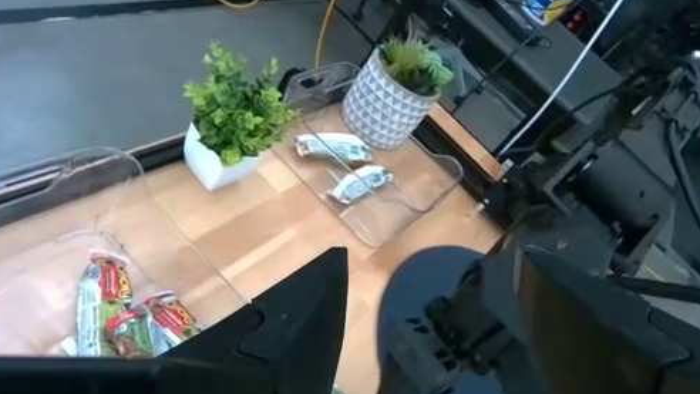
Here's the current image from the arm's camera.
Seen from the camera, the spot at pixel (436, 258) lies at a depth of 703mm.
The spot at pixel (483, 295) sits 350mm from the camera.
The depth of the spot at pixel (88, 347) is 402mm.
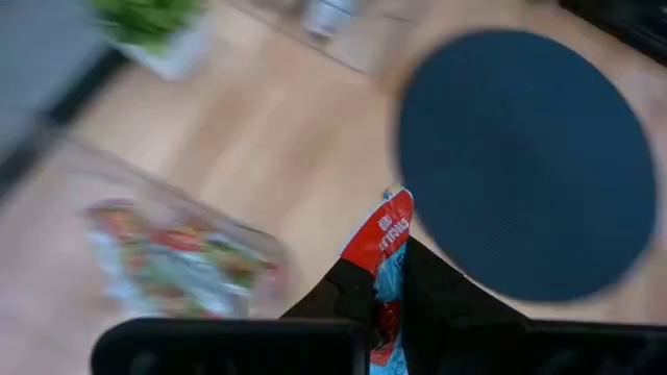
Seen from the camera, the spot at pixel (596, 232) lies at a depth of 427mm.
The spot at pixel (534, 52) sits 488mm from the camera.
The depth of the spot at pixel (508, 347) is 35mm.
